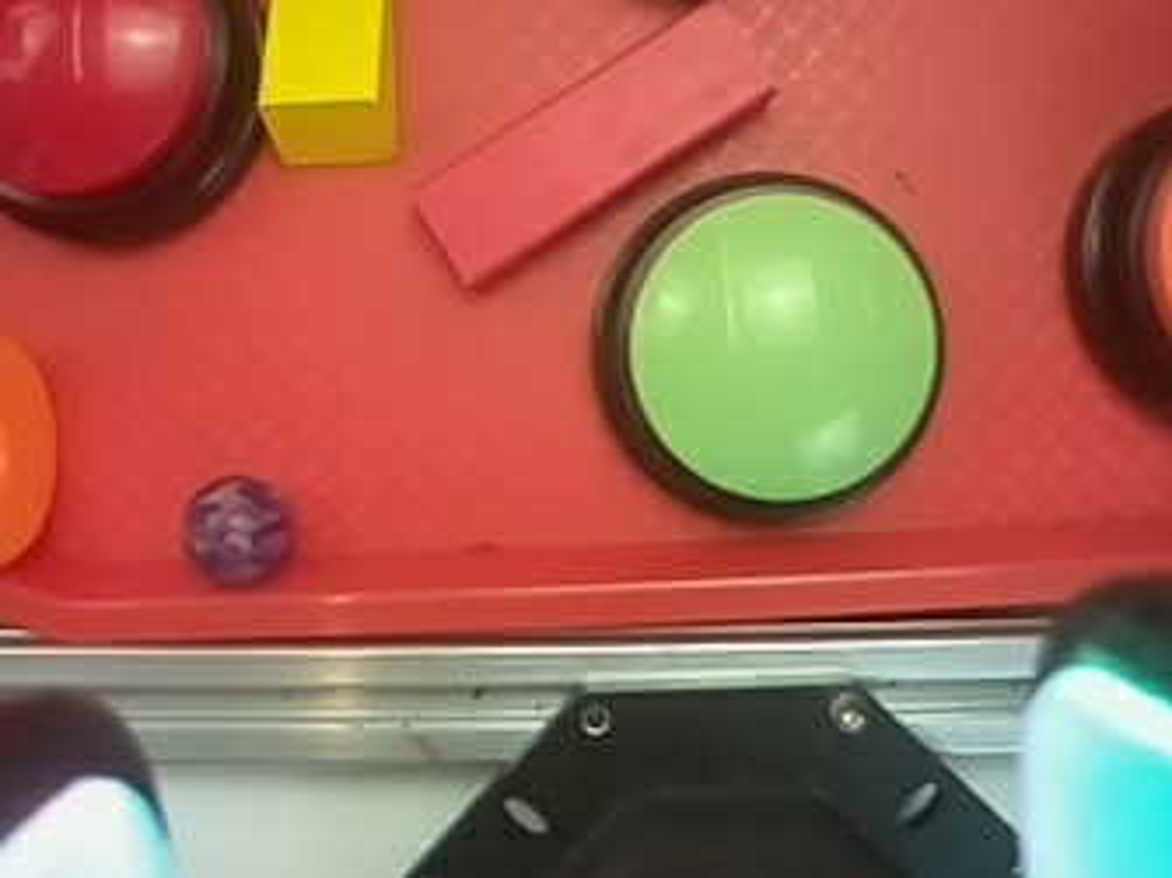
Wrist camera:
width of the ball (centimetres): 2.6
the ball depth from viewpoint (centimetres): 27.6
